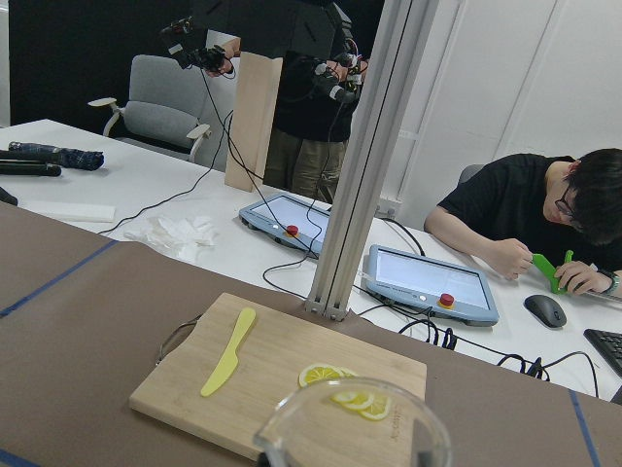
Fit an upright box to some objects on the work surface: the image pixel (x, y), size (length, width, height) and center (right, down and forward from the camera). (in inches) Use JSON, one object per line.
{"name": "wooden cutting board", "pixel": [273, 355], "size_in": [12.6, 9.1, 0.8], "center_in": [-0.8, 7.7, 22.7]}

